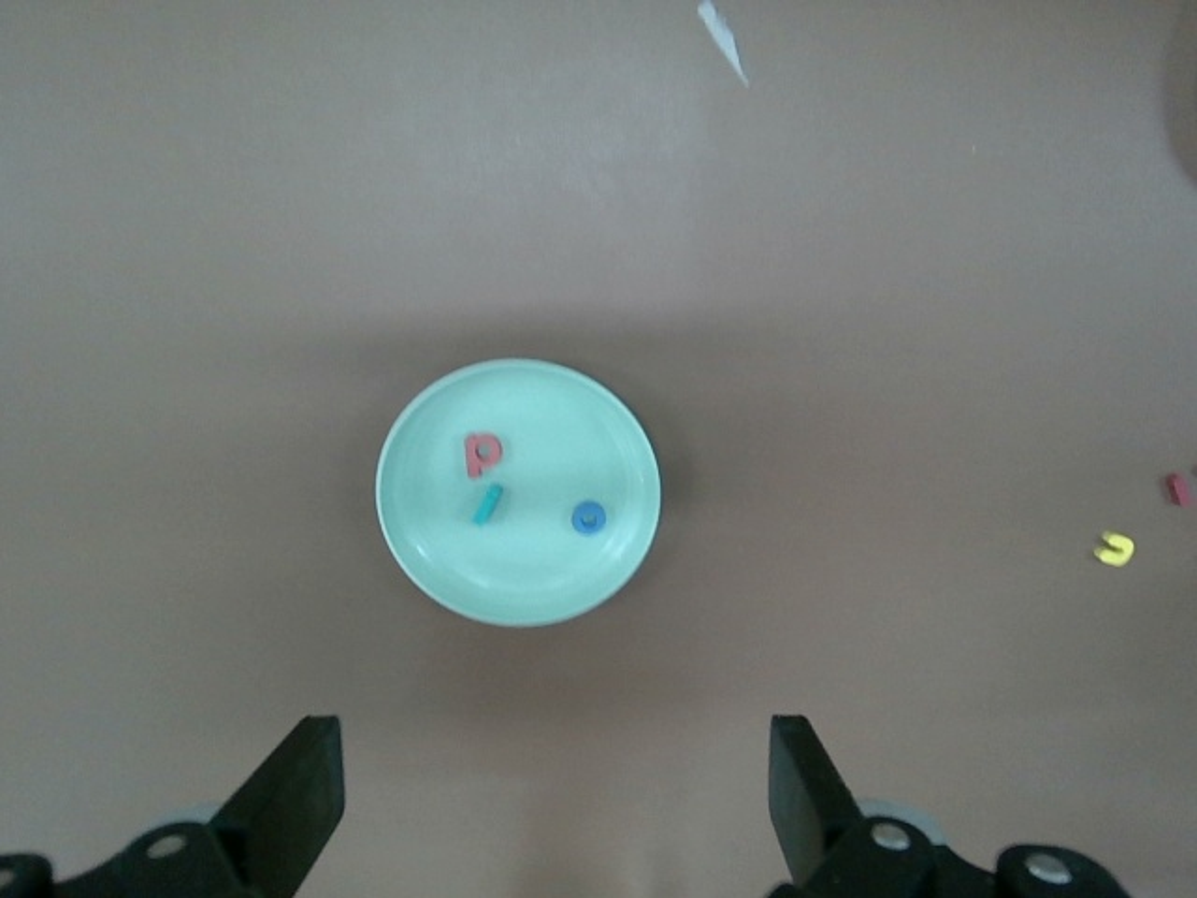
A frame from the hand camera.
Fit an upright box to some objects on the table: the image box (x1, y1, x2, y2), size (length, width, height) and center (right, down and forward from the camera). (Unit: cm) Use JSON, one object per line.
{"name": "turquoise plate", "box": [376, 359, 660, 627], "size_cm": [19.2, 19.2, 2.4], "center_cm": [-5.6, 3.2, 52.2]}

